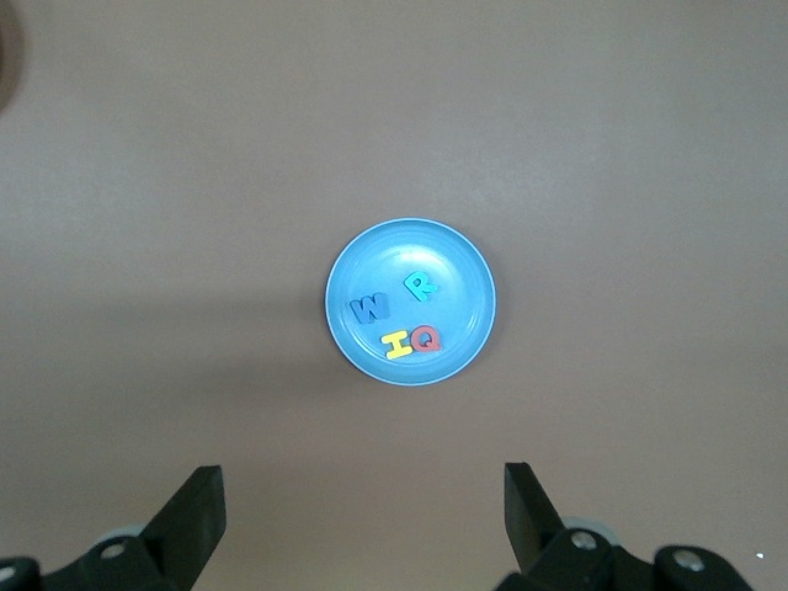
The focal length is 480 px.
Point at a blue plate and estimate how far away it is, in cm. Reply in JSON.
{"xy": [411, 288], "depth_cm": 56.9}
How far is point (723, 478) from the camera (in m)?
0.599
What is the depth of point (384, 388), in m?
0.592
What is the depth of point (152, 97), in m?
0.551
